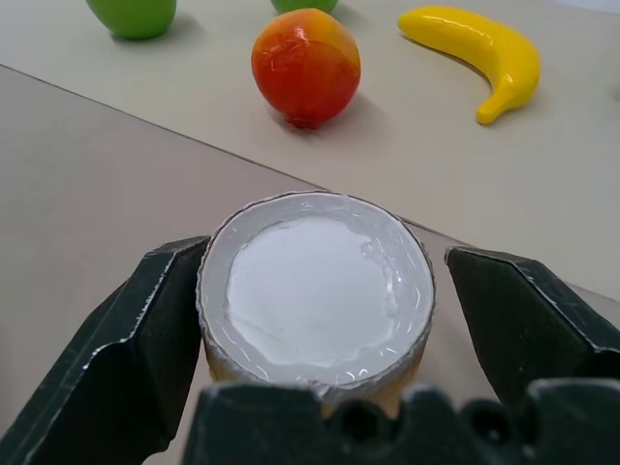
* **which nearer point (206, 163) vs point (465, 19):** point (206, 163)
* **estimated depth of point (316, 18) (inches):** 9.0
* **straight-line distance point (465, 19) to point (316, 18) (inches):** 6.2
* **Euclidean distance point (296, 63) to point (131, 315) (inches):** 7.9
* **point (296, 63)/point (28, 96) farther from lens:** point (28, 96)
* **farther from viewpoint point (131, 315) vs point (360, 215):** point (360, 215)
